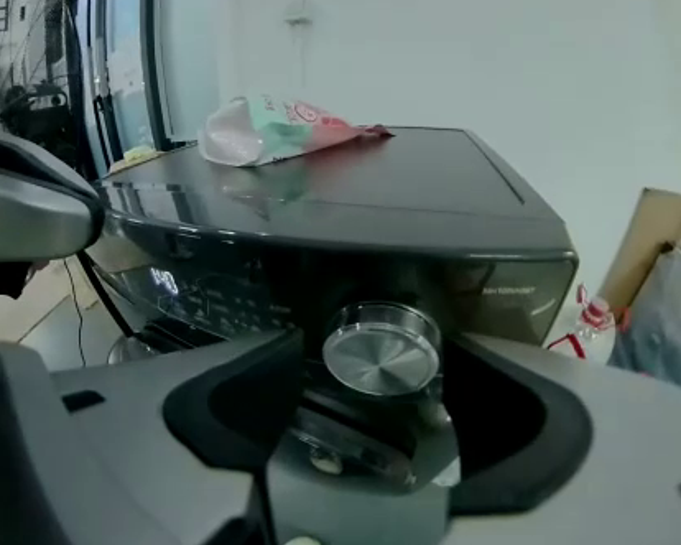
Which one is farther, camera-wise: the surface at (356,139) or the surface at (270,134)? the surface at (356,139)
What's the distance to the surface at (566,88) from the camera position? 41.8 centimetres
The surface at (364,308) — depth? 12.9 centimetres
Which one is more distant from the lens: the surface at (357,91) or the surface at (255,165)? the surface at (357,91)
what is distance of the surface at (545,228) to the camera 11.0 centimetres
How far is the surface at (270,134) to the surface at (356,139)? 16.8 centimetres
